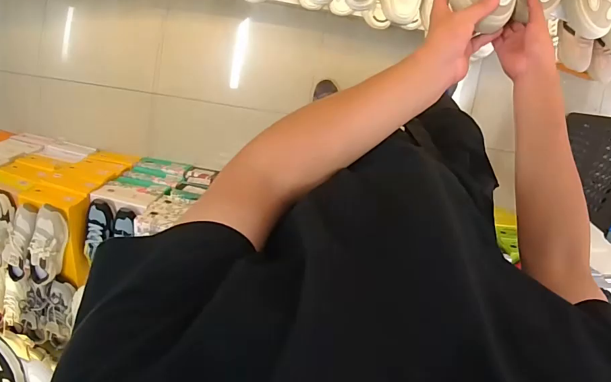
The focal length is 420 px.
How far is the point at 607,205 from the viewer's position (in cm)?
94.7

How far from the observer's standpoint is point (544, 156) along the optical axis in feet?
1.447

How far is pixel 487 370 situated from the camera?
0.320 meters

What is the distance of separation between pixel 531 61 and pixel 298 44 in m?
1.067

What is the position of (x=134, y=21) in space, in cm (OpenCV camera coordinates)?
(-68.2, -60.3, 140.0)

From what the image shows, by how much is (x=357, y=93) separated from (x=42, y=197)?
1044 mm

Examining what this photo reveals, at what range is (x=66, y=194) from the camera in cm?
109.2

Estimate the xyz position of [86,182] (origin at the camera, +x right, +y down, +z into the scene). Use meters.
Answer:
(-0.693, -0.005, 1.179)

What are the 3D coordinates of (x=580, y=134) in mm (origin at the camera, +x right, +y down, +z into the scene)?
(993, -191, 1276)

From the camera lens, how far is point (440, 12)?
47.2cm

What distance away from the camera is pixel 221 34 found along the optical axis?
1417mm

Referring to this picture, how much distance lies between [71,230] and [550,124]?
1.194 m

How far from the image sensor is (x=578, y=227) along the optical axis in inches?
16.12

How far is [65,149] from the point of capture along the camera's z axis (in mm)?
1373

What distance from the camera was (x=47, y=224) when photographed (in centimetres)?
97.6
